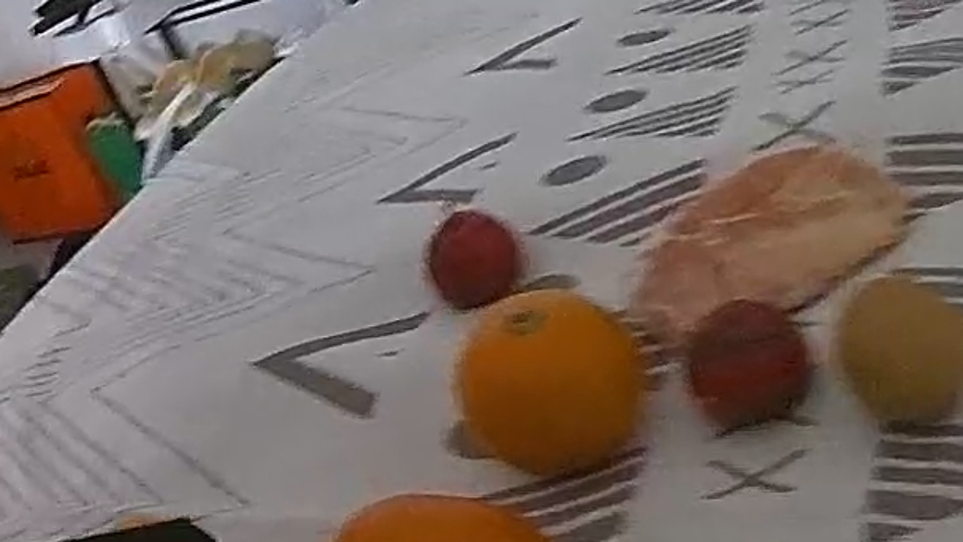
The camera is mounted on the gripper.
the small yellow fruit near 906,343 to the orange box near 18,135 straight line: 2.46 meters.
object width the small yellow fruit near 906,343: 0.03 meters.
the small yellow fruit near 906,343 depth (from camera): 0.21 meters.
